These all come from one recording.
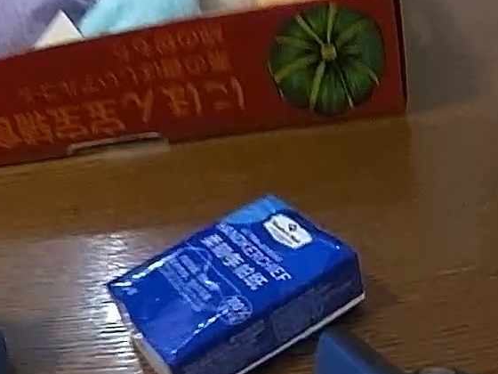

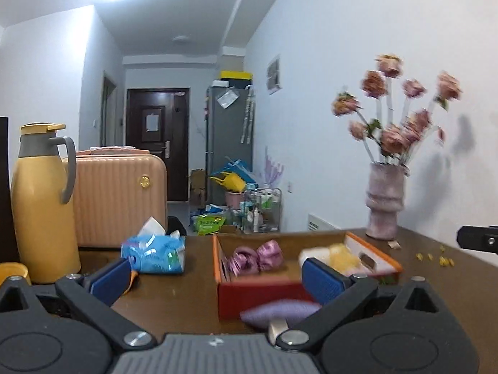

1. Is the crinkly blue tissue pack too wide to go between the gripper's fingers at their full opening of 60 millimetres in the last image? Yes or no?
yes
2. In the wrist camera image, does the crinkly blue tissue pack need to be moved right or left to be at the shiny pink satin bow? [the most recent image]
right
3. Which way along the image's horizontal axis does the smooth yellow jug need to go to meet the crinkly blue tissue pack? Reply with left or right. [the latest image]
right
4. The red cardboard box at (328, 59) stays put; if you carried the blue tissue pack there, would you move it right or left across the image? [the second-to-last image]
right
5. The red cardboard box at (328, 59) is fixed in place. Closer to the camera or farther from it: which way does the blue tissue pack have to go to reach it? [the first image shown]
farther
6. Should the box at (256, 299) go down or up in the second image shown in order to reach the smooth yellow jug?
up
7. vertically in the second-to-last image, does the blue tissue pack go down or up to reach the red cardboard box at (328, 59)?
up
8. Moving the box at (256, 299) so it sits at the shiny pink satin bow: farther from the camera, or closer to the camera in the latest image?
farther
